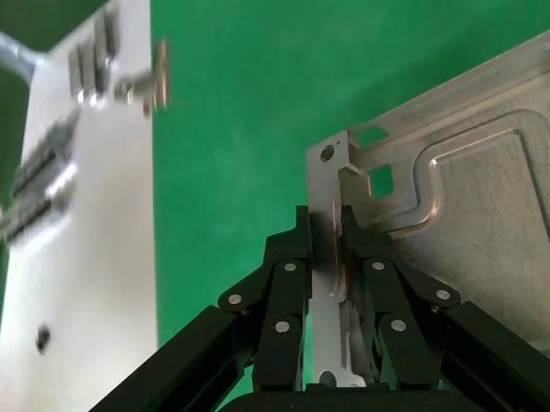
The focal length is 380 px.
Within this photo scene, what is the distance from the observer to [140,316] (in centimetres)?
45.9

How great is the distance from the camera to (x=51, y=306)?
56.0 cm

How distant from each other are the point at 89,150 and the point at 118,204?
13.3 cm

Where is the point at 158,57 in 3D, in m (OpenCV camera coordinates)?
(-0.108, -0.139, 0.359)

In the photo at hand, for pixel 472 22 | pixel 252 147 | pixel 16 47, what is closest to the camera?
pixel 472 22

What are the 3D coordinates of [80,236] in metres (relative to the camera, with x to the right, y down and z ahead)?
(-0.282, 0.045, 0.561)

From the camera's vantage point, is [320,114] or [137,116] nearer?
[320,114]

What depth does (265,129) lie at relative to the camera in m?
0.270

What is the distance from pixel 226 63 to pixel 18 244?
20.91 inches

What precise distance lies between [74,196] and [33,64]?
1.269 ft

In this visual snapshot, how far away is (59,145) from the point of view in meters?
0.638

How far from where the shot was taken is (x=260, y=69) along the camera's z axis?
0.289m

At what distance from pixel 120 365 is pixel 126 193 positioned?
222 mm

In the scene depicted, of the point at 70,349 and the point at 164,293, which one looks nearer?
the point at 164,293

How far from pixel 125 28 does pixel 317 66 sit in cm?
50.8

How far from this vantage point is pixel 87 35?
2.266 feet

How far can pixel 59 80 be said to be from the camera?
720 millimetres

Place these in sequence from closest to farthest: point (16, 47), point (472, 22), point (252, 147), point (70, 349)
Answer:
point (472, 22) < point (252, 147) < point (70, 349) < point (16, 47)

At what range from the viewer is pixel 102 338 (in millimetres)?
484

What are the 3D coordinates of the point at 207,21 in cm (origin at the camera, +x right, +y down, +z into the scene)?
(-5.9, -16.5, 33.9)

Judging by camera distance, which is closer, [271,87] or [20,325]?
[271,87]

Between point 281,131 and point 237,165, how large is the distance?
4.0cm

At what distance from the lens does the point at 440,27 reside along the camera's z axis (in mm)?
222
